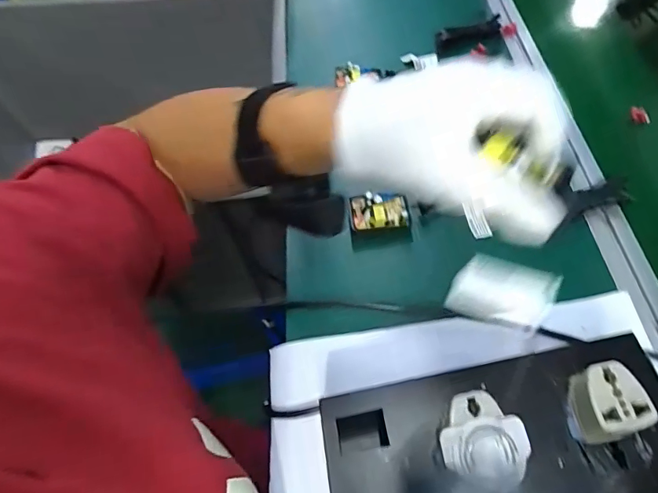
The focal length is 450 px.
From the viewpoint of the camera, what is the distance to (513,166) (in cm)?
20.4

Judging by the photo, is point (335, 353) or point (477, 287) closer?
point (477, 287)

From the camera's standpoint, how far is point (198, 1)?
69.0 centimetres

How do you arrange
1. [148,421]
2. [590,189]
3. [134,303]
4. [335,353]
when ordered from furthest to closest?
[590,189], [335,353], [134,303], [148,421]

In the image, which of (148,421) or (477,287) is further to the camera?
(148,421)

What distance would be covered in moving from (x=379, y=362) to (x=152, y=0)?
64.8cm

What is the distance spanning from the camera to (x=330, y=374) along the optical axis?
0.378 metres

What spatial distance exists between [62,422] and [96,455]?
0.021 metres

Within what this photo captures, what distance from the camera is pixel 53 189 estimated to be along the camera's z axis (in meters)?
0.267

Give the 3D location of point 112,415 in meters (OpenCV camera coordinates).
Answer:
(-0.101, 0.080, 0.234)

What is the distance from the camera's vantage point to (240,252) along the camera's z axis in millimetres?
514

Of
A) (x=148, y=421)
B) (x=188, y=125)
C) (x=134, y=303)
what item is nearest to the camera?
(x=148, y=421)

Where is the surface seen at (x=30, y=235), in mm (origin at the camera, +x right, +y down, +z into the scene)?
(-144, -6, 238)

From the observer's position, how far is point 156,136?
1.061ft

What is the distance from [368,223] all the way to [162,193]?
0.183 m

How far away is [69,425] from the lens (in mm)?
220

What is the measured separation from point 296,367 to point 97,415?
17.3 centimetres

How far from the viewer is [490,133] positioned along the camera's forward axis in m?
0.209

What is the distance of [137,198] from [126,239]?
2.7cm

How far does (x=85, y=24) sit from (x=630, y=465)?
2.773 feet

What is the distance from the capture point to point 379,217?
0.413 meters

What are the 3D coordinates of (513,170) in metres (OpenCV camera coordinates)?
(0.089, -0.037, 0.204)

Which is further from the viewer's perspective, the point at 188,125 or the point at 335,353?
the point at 335,353
